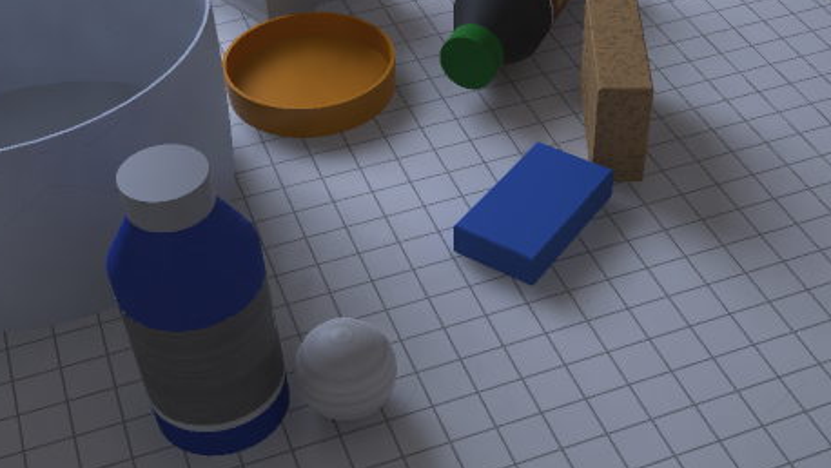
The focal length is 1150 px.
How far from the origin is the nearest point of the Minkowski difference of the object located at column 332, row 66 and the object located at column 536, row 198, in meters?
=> 0.091
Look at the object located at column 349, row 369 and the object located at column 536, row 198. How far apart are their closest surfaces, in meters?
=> 0.075
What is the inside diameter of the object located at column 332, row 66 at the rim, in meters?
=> 0.086
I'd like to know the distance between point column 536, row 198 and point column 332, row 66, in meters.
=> 0.163
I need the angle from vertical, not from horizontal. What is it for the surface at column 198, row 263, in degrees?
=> 30
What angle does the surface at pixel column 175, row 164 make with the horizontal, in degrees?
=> 0
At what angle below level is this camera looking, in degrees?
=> 42
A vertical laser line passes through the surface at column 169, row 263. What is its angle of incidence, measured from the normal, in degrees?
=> 60
